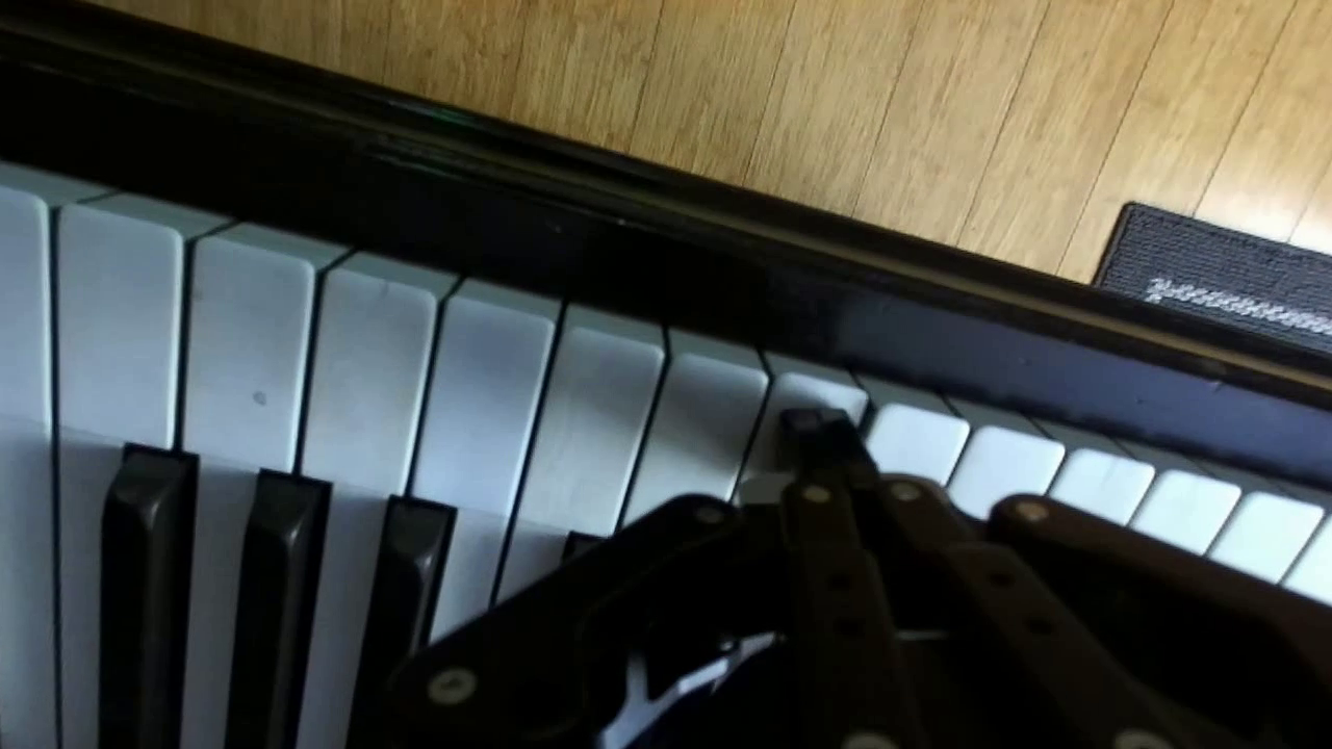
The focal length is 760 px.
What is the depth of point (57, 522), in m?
0.167
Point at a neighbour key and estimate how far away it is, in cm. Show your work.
Position in the image: (916, 441)
Edges: (867, 422), (963, 448)
Size in pixels = √((963 − 867)² + (448 − 422)²) = 99 px
Real size ≈ 2.2 cm
Distance from the camera = focal length × real size ÷ size in pixels = 760 × 2.2 ÷ 99 = 16.9 cm
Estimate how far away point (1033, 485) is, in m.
0.170
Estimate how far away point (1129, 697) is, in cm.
7.4
